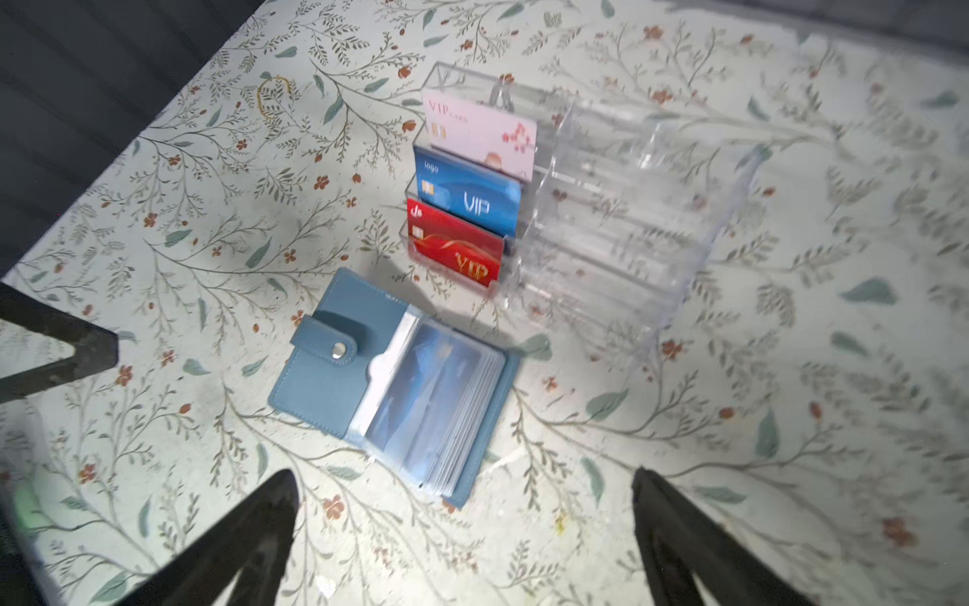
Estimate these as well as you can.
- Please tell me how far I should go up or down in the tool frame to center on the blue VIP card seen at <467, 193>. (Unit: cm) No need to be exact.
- Nudge it 4 centimetres up.
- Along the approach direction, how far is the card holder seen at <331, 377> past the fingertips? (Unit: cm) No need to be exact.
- I'd say 13 centimetres.
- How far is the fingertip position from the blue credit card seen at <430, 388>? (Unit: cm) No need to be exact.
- Estimated at 14 centimetres.
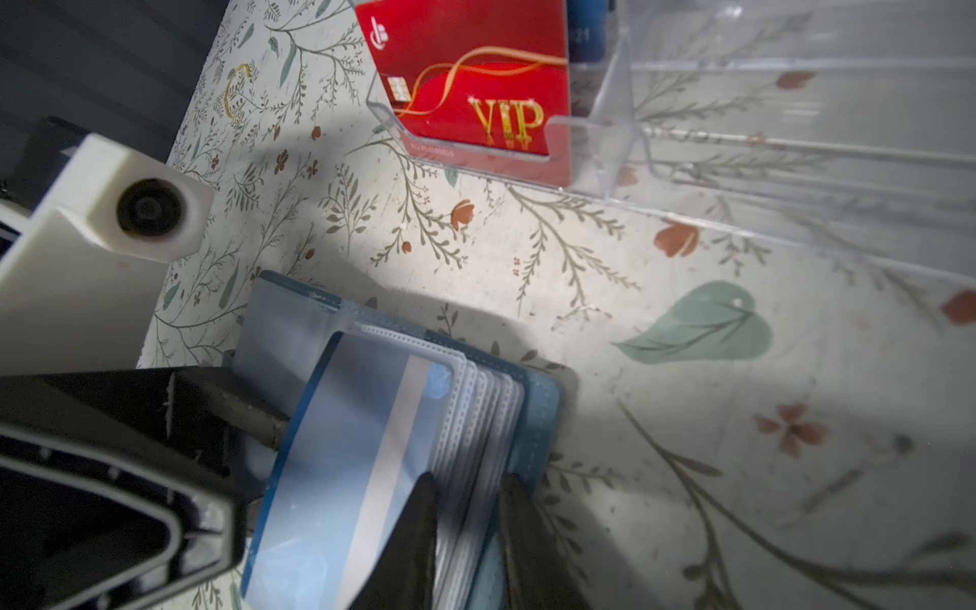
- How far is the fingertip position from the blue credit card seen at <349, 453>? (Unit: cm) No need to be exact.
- Estimated at 4 centimetres.
